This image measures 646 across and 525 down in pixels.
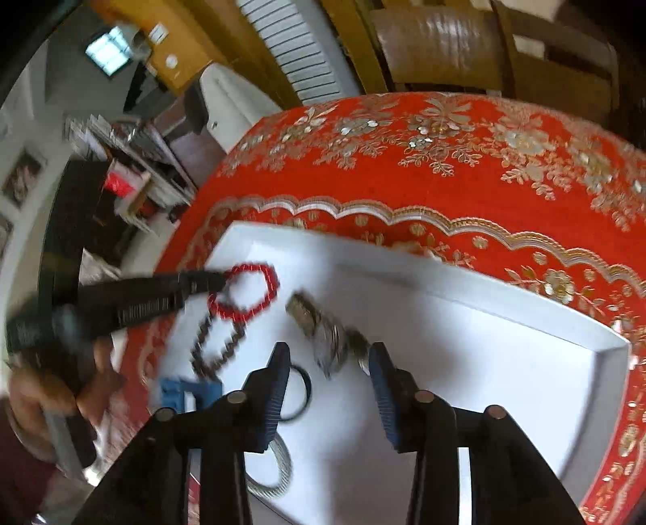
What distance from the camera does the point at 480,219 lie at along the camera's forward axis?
0.534 feet

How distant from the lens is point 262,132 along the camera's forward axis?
0.377 m

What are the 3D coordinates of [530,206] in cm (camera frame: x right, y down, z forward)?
(17.1, -6.7, 14.7)

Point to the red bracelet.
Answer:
[246, 294]

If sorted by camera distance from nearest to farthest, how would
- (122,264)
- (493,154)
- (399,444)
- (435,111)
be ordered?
(399,444)
(493,154)
(435,111)
(122,264)

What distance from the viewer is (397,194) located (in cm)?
20.3

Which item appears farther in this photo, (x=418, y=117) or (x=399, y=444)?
(x=418, y=117)

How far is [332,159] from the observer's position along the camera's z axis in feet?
0.845

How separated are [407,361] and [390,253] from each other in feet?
0.220

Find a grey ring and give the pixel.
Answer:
[283,468]

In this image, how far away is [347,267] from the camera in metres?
0.186

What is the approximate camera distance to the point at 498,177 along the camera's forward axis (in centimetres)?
16.9

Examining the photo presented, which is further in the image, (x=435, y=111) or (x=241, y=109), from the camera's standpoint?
(x=241, y=109)

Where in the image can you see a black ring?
[300, 394]

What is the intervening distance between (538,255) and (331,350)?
16.7cm

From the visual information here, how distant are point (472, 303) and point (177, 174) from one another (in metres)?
2.353

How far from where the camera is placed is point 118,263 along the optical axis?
2.298 meters

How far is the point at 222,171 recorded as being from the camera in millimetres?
365

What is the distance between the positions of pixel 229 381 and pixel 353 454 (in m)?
0.115

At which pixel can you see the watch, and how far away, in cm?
(327, 335), 15.3 cm

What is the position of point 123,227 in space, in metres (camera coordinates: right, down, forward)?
(-2.543, -0.742, 2.297)
